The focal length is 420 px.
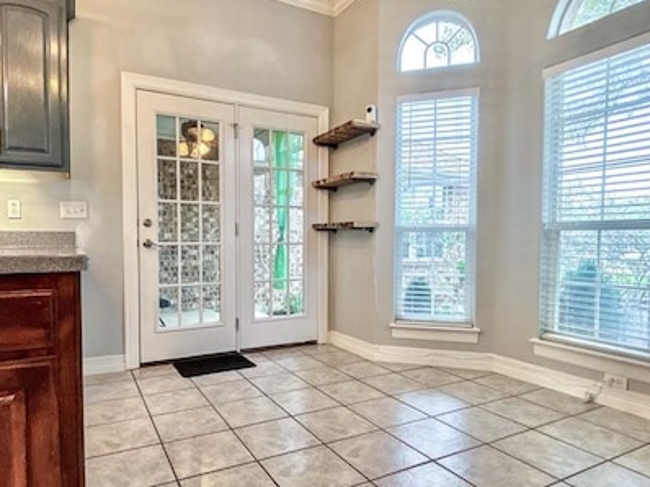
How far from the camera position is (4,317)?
0.83 metres

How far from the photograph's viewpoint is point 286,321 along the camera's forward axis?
3699 millimetres

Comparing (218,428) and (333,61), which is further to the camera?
(333,61)

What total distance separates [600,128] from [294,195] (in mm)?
2189

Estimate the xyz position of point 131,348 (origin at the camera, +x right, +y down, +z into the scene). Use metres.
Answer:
(-1.45, 0.79, 2.99)

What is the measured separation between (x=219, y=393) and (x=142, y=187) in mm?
1587

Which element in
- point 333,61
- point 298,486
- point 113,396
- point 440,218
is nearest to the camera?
point 298,486

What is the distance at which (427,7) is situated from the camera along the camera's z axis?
3331 millimetres

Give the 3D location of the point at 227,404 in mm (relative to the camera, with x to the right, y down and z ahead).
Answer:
(-583, 953, 2411)

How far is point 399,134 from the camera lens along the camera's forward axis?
134 inches

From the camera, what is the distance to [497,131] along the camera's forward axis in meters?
3.18

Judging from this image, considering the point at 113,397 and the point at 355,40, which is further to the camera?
the point at 355,40

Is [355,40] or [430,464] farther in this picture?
[355,40]

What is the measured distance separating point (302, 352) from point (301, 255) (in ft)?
2.77

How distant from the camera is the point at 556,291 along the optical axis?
2894 millimetres

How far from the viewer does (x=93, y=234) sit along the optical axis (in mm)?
2848

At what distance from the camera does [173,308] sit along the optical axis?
3.19m

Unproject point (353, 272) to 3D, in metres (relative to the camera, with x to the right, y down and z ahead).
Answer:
(0.22, 0.26, 3.66)

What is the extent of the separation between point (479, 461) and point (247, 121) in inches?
113

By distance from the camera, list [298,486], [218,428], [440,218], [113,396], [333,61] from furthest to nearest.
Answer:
[333,61] > [440,218] > [113,396] > [218,428] > [298,486]

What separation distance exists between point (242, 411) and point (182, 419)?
0.33 m

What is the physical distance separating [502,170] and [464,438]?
189cm

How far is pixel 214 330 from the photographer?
335cm
